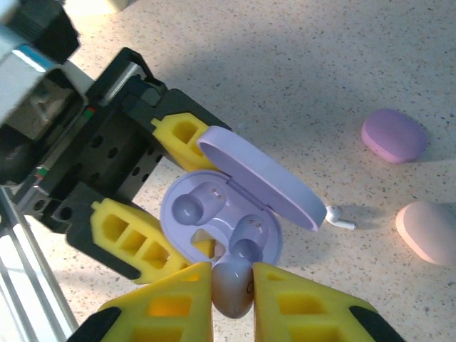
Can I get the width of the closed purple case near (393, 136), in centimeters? 5.8 cm
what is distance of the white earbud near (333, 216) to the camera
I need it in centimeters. 27.1 cm
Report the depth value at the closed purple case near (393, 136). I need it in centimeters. 26.5 cm
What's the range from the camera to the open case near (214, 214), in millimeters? 125 mm
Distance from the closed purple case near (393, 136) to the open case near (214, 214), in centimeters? 22.2 cm
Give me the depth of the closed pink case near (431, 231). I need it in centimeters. 23.8 cm
